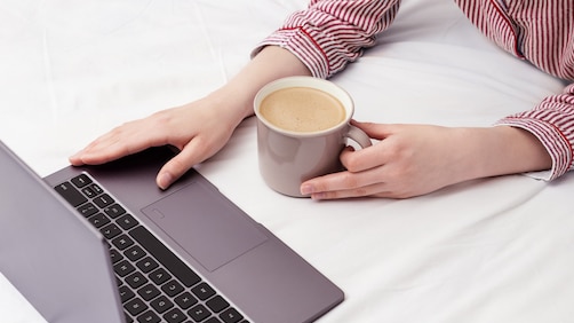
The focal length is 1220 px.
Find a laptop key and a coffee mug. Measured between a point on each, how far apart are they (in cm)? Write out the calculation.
Laptop key: pixel (165, 255), depth ≈ 115.3 cm
Coffee mug: pixel (303, 131), depth ≈ 120.0 cm
Offset across the image ≈ 17.8 cm
Depth offset = 120.0 - 115.3 = 4.7 cm
Total distance = √(offset across the image² + depth offset²) = √(17.8² + 4.7²) = 18.4 cm
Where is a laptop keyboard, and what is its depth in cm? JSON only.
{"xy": [158, 293], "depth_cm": 111.6}
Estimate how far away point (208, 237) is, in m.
1.18
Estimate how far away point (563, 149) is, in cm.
127.2
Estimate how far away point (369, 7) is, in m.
1.42
